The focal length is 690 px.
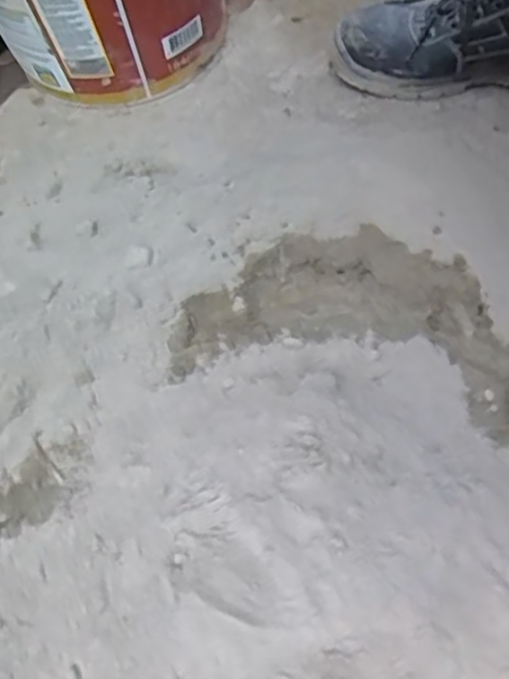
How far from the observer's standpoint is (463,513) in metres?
0.47

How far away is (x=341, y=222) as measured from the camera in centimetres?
59.6

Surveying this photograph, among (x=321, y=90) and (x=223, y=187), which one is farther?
(x=321, y=90)

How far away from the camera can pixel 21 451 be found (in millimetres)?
569

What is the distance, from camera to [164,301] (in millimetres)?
596

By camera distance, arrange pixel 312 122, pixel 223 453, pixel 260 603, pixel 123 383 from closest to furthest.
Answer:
pixel 260 603, pixel 223 453, pixel 123 383, pixel 312 122

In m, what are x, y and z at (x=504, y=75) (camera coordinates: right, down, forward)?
(0.262, -0.276, 0.676)

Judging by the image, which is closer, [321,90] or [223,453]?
[223,453]

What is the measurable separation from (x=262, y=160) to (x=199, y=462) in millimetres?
304

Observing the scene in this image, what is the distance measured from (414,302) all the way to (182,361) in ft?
0.66

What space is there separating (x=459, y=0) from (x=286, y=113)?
0.674 feet

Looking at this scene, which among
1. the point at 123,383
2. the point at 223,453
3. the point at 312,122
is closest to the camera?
the point at 223,453

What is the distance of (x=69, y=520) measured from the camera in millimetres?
541

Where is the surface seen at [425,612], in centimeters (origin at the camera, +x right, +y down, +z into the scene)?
(10.1, 15.7, 42.9)

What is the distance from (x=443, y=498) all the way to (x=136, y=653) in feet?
0.73

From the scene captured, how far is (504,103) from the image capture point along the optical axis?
68.5 centimetres

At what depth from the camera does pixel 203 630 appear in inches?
17.62

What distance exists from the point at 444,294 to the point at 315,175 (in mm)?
158

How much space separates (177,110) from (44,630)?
0.50m

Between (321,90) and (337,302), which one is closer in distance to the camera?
(337,302)

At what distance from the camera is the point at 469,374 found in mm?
560

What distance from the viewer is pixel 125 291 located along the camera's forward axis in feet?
1.92

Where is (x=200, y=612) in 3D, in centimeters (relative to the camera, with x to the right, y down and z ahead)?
(-3.2, 16.2, 44.9)
